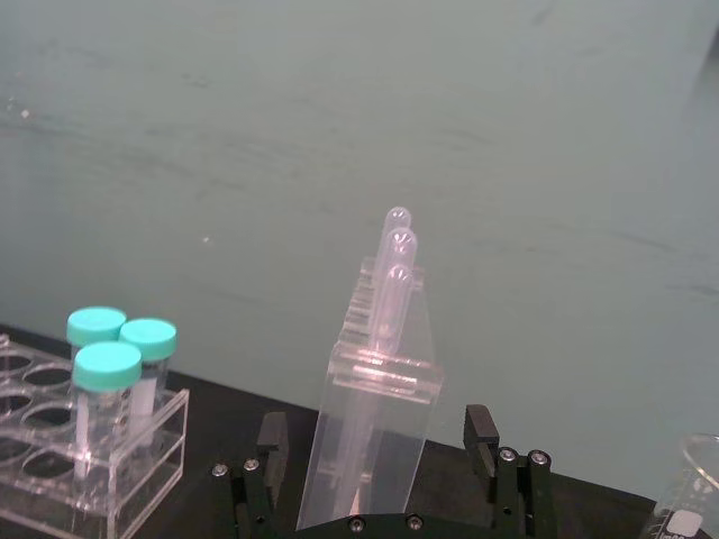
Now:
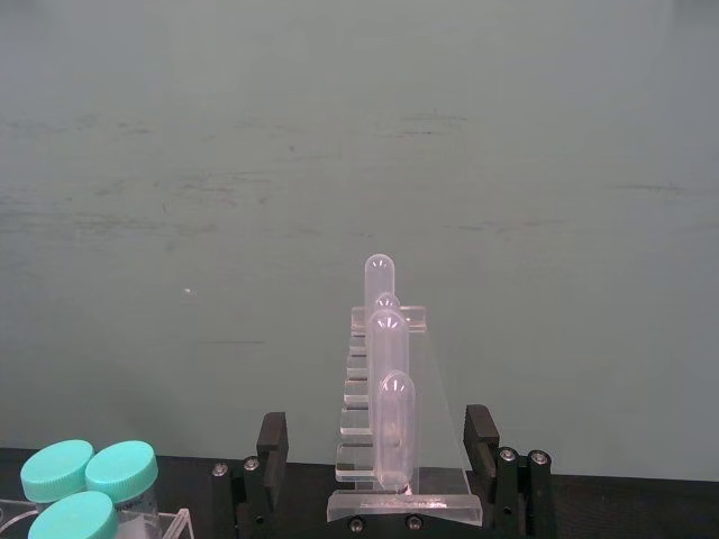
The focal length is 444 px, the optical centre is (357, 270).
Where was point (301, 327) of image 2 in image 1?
[299, 297]
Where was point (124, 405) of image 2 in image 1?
hidden
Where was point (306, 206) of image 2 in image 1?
[331, 186]
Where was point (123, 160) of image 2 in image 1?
[177, 106]
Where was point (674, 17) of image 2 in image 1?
[690, 97]
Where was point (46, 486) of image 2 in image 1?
[88, 333]
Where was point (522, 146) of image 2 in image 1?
[536, 178]
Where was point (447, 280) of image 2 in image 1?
[442, 283]
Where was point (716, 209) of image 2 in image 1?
[693, 274]
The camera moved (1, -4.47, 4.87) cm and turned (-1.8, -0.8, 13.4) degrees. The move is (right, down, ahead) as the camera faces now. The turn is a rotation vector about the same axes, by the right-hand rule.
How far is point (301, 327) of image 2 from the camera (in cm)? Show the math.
In image 1: (299, 297)
Lens distortion: small
Corrected for the turn = (299, 297) rotated by (1.8, 0.8, -13.4) degrees = (312, 295)
Disparity in y = 295 - 327 = -32 px
Pixels from centre = 295 - 270 = 25 px
Depth = (focal length * move down - pixels from centre * move ahead) / disparity = (444 * (-4.47) - 25 * 4.87) / (-32) = (-1984.68 - 121.75) / (-32) = -2106.43 / (-32) = 65.8 cm
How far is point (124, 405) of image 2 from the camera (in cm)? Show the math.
In image 1: hidden, so can't triangulate
Depth by eye ≈ 73.5 cm
